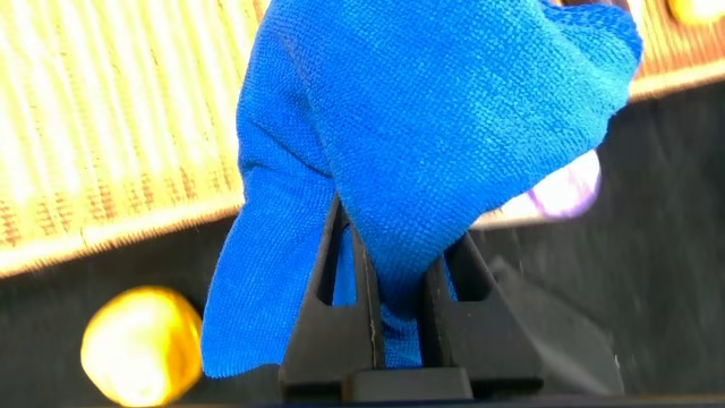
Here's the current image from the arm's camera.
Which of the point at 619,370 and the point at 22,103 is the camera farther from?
I'd go with the point at 619,370.
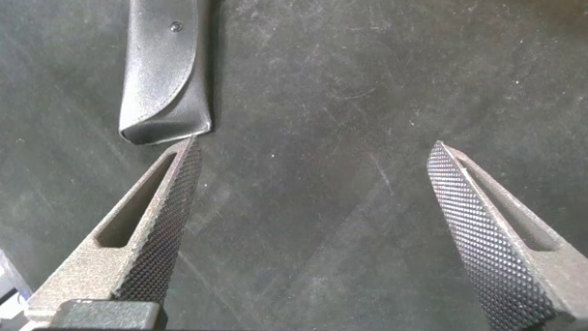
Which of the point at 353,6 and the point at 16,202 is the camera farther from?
I'd go with the point at 16,202.
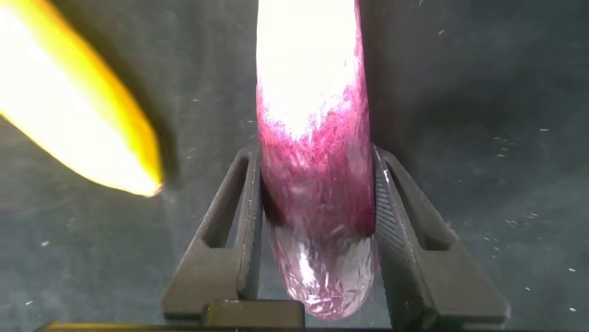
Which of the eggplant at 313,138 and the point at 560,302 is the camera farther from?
I'd go with the point at 560,302.
